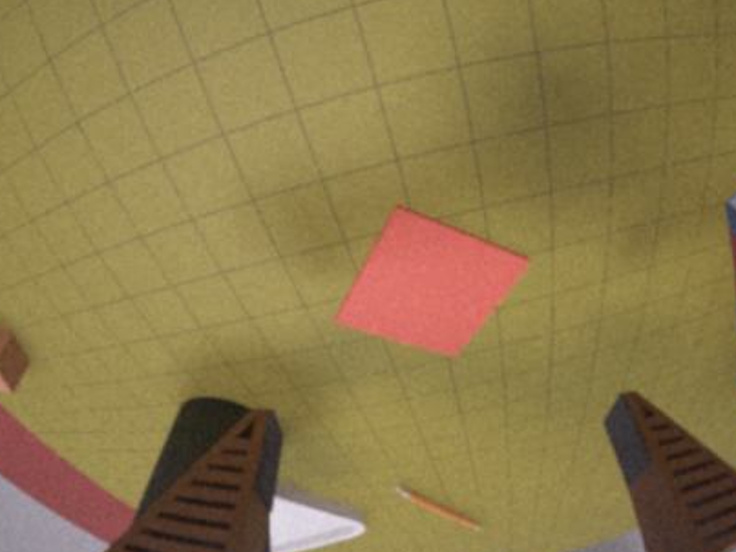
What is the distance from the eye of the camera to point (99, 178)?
12.3cm

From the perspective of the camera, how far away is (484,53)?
0.102m

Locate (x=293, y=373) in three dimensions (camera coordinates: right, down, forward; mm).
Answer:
(-33, 44, 184)

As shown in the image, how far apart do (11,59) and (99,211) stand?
64mm

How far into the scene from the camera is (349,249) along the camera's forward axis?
0.143m

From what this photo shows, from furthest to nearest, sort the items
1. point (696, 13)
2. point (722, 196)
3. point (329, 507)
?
point (329, 507), point (722, 196), point (696, 13)

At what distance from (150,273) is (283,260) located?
2.13 inches

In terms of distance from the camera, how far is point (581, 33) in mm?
97

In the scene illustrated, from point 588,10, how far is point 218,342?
181 mm

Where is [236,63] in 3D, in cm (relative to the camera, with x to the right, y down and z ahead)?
(-3.7, -5.8, 10.3)

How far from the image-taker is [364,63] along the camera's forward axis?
0.105 metres

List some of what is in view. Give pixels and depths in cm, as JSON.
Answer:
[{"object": "pencil", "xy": [439, 507], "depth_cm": 28.4}, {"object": "tile", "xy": [430, 284], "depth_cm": 15.0}]

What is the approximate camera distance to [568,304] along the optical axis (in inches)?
6.37

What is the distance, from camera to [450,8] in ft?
0.311

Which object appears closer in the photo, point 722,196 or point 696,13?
point 696,13

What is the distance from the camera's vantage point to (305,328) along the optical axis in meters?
0.166

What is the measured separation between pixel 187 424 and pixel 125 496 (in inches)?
8.69
